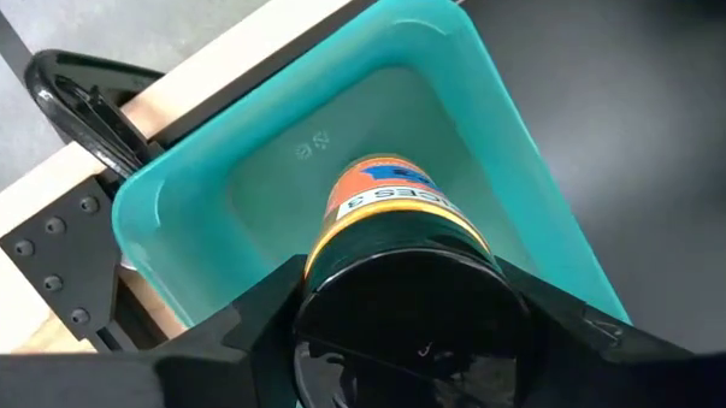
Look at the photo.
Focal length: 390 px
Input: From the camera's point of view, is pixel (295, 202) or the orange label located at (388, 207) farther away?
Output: Pixel (295, 202), by depth.
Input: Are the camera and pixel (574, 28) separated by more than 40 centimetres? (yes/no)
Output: No.
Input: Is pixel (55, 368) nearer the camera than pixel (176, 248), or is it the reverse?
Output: Pixel (55, 368) is nearer the lens.
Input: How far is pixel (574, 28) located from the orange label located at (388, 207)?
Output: Around 14 centimetres.
